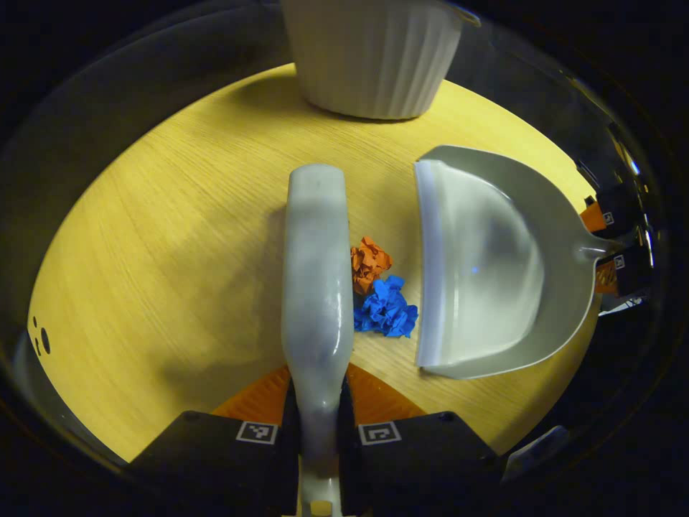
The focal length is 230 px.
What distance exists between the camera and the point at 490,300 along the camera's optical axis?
0.17 metres

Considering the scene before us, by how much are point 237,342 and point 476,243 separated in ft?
0.72

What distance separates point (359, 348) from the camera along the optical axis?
15.1 cm

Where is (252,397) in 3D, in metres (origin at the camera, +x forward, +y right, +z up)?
(0.084, -0.041, -0.075)

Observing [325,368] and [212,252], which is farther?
[212,252]

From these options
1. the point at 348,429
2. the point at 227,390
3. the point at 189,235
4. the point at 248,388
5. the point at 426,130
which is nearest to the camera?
the point at 348,429

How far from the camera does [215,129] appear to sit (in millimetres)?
208

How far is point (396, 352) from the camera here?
152 mm

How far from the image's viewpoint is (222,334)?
14.5cm

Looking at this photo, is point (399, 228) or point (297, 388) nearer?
point (297, 388)

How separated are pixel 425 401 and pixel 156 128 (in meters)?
0.51

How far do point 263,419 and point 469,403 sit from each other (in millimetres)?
172

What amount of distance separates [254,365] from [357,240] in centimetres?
13.3

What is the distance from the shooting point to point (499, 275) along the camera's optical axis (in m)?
0.17

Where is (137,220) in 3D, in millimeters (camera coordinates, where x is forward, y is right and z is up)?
(166, -216, 48)

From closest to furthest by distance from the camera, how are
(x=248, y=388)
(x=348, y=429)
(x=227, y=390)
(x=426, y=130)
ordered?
1. (x=348, y=429)
2. (x=248, y=388)
3. (x=227, y=390)
4. (x=426, y=130)

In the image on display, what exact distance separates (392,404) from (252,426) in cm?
6.2

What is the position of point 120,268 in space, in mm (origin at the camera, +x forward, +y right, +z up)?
(150, -225, -10)

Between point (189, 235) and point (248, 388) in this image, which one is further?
point (189, 235)

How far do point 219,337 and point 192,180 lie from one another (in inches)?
6.87

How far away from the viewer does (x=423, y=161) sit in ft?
0.66

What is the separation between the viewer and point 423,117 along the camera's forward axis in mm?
234

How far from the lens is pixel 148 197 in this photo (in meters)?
0.17
